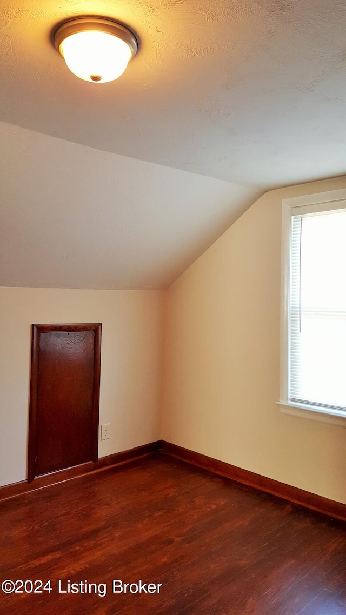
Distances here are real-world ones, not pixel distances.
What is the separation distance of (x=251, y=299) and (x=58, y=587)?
7.26ft

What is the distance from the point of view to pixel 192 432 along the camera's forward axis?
12.6 feet

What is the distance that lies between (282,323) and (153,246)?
3.67 feet

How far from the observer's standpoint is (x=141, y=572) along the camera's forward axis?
2.26 metres

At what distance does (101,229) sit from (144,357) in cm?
143

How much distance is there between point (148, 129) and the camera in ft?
6.97

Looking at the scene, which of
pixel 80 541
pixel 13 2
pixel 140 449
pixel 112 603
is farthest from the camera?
pixel 140 449

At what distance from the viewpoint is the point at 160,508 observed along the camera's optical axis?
9.71ft

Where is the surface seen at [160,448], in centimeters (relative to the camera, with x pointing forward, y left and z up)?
(411, 11, -131)

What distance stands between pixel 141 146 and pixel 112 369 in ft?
6.42

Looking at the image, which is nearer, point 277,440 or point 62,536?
point 62,536

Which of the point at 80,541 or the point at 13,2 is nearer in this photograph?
the point at 13,2

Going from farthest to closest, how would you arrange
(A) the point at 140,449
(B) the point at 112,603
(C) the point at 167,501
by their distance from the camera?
(A) the point at 140,449 > (C) the point at 167,501 > (B) the point at 112,603

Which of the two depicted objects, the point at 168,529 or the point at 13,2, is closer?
the point at 13,2

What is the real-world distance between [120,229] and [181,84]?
1446 mm

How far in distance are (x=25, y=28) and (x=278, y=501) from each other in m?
3.04

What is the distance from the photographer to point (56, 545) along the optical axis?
8.14 ft

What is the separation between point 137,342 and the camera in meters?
3.89

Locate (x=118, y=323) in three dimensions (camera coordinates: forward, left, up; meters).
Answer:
(3.74, 0.46, -0.14)

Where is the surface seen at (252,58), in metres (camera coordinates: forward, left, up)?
(1.48, -0.26, 0.83)

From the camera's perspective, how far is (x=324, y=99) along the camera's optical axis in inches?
70.4

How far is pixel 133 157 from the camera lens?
2.53 m

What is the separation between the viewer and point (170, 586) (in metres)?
2.16
